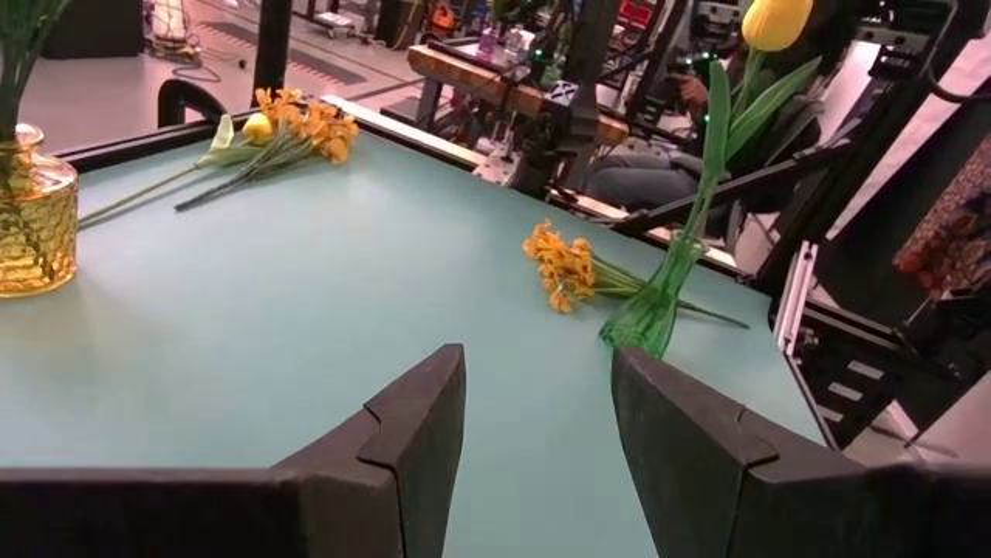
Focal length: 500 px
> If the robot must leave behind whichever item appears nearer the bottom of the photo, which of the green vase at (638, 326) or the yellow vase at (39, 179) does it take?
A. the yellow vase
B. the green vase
A. the yellow vase
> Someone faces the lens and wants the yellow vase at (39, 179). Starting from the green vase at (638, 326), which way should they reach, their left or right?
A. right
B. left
A. right
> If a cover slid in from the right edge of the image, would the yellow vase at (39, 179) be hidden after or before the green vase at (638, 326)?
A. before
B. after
B. after
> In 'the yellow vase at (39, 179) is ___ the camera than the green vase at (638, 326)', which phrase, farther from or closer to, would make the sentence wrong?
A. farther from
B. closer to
A. farther from
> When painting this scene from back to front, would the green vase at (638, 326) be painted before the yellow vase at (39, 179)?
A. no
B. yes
B. yes
